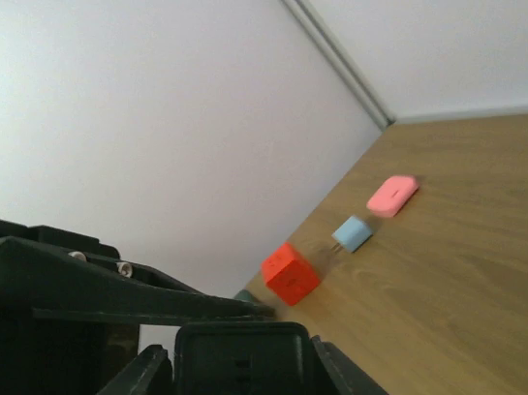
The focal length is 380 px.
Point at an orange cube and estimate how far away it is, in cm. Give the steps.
Position in the image: (289, 275)
Opposite edges: (270, 256), (307, 293)
Size in the image = √((307 − 270)² + (293 − 256)²) = 52 px
Real size ≈ 7.7 cm
Depth = focal length × real size ÷ size in the image = 380 × 7.7 ÷ 52 = 56.3 cm
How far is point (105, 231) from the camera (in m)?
0.684
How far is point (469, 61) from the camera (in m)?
0.512
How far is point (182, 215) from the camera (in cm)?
71.5
